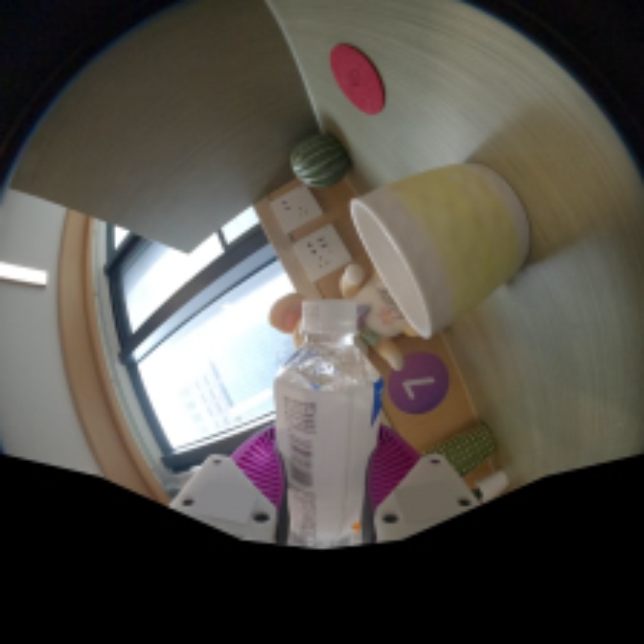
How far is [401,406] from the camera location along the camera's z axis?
431 mm

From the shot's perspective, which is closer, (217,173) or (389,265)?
(389,265)

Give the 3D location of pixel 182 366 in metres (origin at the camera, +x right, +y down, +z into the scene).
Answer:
(-0.834, 0.270, 1.315)

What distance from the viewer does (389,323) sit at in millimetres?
353

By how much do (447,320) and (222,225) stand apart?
0.535 m

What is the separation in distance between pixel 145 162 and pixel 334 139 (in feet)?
1.007

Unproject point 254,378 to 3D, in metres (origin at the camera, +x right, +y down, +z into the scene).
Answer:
(-0.339, 0.283, 1.198)

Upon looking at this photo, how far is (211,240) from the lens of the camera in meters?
1.226

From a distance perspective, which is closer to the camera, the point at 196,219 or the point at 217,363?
the point at 196,219

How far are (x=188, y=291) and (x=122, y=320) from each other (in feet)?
2.558

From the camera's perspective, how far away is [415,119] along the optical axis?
12.8 centimetres

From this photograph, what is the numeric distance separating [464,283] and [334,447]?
9.5 cm

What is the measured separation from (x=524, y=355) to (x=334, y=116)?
366 millimetres

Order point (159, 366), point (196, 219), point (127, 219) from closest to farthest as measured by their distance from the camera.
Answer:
point (127, 219) → point (196, 219) → point (159, 366)

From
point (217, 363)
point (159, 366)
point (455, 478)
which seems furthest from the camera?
point (159, 366)

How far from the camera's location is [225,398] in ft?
4.025

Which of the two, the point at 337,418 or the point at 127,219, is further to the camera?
the point at 127,219

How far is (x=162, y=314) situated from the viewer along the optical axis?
3.886 ft

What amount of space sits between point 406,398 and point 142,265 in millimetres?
1781

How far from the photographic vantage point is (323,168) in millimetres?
346

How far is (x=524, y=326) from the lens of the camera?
0.485ft

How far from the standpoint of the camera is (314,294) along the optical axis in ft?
1.530

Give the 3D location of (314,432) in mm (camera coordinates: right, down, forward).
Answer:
(-3, 46, 97)
